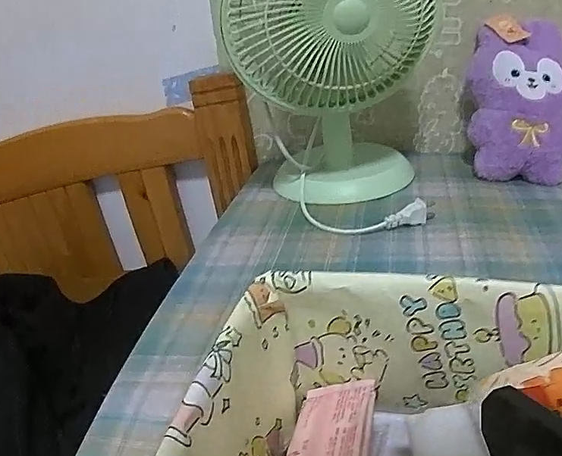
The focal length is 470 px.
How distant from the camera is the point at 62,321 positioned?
0.719 m

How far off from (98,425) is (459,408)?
0.784ft

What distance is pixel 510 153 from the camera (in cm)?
50.7

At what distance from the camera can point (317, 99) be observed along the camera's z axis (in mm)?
447

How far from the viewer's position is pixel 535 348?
0.189 m

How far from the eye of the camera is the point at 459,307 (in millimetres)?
197

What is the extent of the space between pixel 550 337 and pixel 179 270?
688 millimetres

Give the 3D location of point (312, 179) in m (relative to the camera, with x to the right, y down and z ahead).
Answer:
(0.035, -0.058, 0.549)

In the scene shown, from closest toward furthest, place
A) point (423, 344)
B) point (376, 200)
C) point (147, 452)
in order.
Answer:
1. point (423, 344)
2. point (147, 452)
3. point (376, 200)

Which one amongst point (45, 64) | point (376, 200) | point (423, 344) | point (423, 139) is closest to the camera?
point (423, 344)

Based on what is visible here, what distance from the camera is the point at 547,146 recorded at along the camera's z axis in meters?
0.490

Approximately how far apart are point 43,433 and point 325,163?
0.543 metres

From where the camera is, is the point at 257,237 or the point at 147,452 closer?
the point at 147,452

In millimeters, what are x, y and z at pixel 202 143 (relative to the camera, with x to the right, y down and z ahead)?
(-116, -127, 673)

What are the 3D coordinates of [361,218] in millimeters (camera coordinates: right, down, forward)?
(82, -11, 480)

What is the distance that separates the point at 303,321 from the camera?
225mm

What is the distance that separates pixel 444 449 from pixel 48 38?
0.800 meters

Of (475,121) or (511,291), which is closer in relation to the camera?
(511,291)

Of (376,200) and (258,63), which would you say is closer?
(258,63)

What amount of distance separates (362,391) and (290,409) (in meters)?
0.039

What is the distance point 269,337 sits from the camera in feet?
0.705

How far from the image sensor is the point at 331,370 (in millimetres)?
232

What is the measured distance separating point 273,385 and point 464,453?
10.0 centimetres
